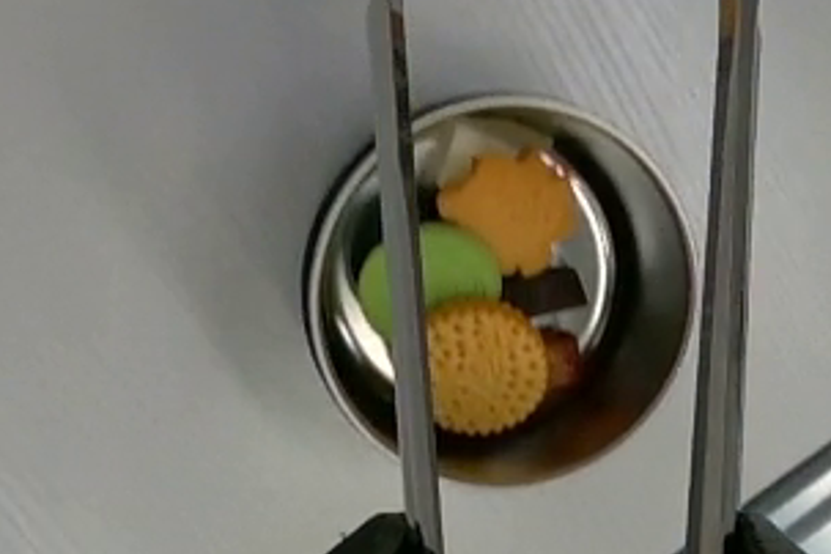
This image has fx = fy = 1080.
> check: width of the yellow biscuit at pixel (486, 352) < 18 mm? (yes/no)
No.
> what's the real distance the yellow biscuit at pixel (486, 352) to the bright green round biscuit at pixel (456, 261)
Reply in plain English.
30 mm
